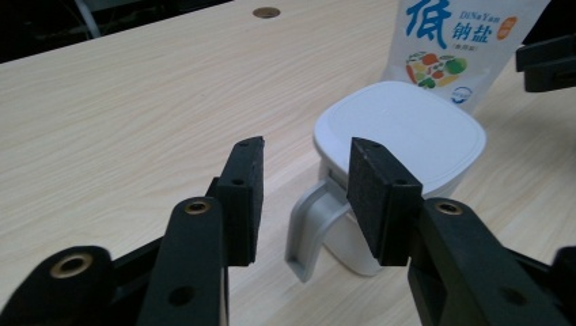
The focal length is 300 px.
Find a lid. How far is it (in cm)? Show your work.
Position in the image: (393, 113)
Edges: (320, 116), (479, 153)
Apparent size = √((479 - 320)² + (153 - 116)²) = 163 px
True size ≈ 8.3 cm
Depth = focal length × true size / apparent size = 300 × 8.3 / 163 = 15.3 cm
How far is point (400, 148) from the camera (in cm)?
15.0
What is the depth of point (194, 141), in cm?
31.2
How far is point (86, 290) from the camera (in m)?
0.052
